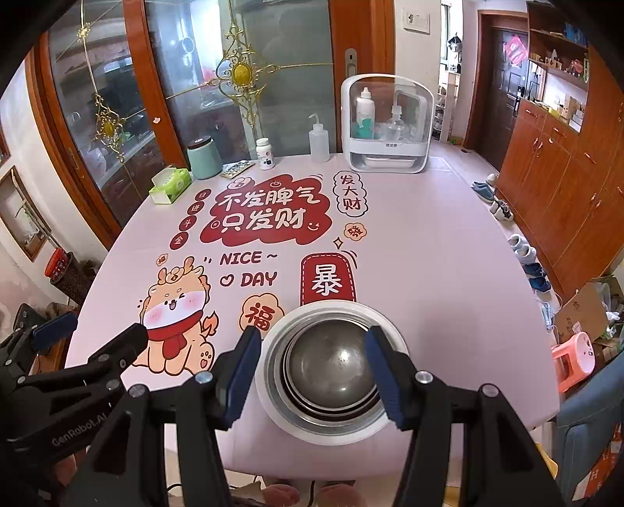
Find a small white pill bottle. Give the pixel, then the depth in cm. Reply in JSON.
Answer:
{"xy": [265, 152], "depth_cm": 67.7}

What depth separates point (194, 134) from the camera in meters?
0.718

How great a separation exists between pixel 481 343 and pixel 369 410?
25.0 centimetres

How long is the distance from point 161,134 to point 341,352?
95.7 cm

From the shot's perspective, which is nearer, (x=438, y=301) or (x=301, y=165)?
(x=438, y=301)

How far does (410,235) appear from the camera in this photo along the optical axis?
495mm

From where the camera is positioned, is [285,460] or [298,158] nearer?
[285,460]

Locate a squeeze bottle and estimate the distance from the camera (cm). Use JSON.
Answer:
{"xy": [319, 140], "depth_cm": 67.0}

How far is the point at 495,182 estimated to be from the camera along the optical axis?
5.976 ft

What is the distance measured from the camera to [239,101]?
2.088 ft

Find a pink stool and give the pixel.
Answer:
(577, 358)

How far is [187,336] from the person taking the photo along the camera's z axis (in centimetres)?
38.2

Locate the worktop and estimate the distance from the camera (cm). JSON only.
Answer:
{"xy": [448, 273], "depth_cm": 42.5}

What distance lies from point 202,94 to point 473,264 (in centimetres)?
95.6

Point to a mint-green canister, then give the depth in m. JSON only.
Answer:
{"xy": [203, 157], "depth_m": 0.678}

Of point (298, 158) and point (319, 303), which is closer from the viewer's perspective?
point (319, 303)

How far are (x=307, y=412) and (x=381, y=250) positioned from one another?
344 millimetres

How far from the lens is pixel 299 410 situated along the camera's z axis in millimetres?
244

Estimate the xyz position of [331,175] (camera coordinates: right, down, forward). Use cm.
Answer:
(5.4, -27.5, 66.9)

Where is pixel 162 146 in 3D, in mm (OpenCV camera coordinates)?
(-590, -480, 708)

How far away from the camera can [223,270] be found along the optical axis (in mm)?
473

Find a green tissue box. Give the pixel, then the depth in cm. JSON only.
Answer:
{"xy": [170, 186], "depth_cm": 64.5}

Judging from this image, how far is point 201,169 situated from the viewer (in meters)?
0.708
